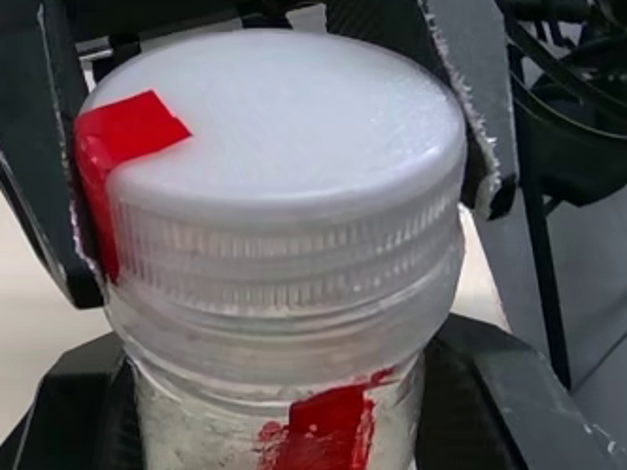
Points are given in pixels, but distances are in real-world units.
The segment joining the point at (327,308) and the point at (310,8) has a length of 85 millimeters.
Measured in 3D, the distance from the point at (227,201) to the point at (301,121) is 13 millimeters.
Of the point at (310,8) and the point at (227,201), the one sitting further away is the point at (310,8).
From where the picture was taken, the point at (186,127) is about 68 millimeters away.
